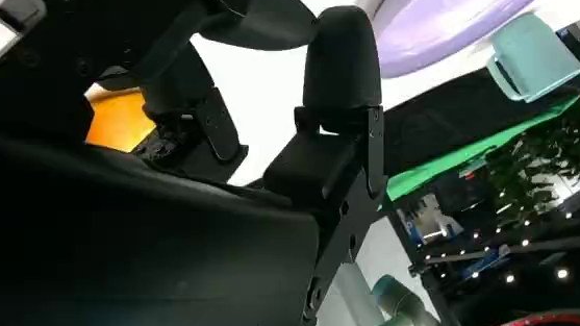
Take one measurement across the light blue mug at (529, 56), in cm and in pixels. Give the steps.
Physical size ≈ 9.3 cm
Edges: (495, 80), (559, 37)
Size in pixels = √((559 - 495)² + (80 - 37)²) = 77 px
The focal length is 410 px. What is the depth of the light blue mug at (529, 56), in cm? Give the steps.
Depth = focal length · physical size / size in pixels = 410 · 9.3 / 77 = 49.5 cm
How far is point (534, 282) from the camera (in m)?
4.56
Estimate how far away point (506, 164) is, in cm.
403.5
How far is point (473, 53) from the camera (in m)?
0.57
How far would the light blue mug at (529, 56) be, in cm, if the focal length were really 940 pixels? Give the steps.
Depth = focal length · physical size / size in pixels = 940 · 9.3 / 77 = 113.5 cm
